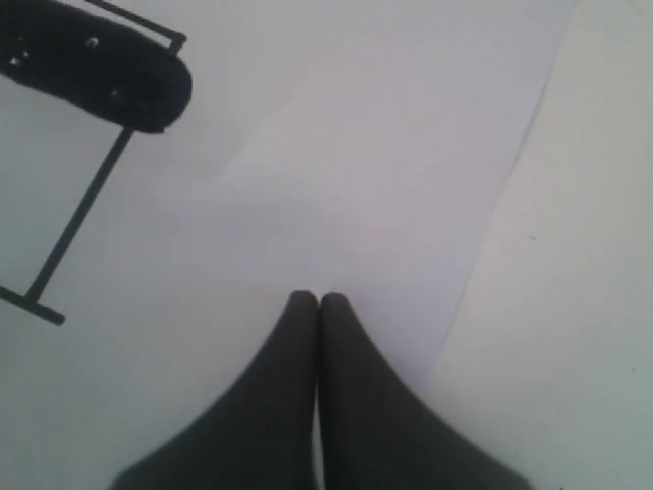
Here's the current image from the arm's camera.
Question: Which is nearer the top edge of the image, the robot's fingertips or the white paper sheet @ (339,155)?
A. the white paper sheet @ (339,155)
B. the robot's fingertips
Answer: A

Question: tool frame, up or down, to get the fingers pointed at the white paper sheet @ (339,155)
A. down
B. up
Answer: B

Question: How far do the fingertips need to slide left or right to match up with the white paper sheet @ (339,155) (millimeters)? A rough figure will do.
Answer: right by 5 millimetres

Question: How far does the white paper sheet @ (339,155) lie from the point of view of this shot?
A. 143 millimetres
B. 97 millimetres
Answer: A

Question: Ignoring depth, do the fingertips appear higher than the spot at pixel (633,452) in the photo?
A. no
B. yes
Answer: B

